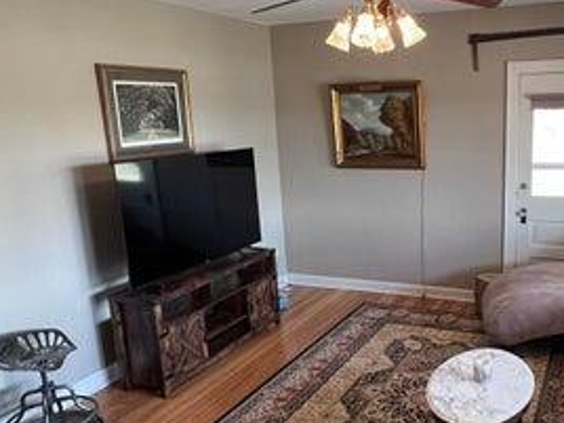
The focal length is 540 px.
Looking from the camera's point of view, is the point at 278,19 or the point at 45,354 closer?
the point at 45,354

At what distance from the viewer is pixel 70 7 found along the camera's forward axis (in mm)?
3498

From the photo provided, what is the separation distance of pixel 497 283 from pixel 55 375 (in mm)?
2856

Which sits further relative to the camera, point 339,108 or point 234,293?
point 339,108

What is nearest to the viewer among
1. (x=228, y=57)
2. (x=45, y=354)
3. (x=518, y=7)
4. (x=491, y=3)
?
(x=491, y=3)

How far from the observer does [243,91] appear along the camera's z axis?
4776 millimetres

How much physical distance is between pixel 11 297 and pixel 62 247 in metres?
0.37

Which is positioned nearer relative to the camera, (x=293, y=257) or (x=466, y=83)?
(x=466, y=83)

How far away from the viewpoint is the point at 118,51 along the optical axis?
378 centimetres

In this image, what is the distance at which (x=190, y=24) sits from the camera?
14.0 ft

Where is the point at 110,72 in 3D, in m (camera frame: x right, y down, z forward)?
(-0.96, -0.83, 3.68)

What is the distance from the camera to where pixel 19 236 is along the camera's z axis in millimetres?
3301

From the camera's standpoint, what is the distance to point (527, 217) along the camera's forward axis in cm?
410

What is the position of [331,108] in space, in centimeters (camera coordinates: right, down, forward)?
(49, -89, 480)

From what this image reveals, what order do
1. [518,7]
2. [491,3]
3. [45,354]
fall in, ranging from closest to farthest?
[491,3] < [45,354] < [518,7]

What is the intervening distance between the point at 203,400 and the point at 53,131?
174cm

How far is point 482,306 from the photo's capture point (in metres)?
3.65

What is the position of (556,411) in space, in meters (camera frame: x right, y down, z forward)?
(1.50, 1.10, 2.66)

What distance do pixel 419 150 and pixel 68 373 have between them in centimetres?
295

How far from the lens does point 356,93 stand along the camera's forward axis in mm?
4659

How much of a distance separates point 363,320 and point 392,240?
89 centimetres

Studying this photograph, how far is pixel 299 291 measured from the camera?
5.18 meters

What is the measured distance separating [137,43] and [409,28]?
2179 mm
